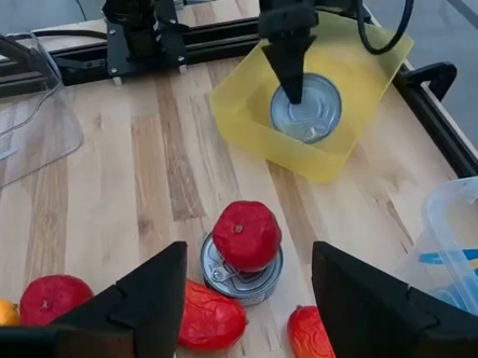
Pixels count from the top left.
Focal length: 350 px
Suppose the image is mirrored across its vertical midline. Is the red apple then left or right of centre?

right

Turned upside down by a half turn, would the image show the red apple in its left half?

no

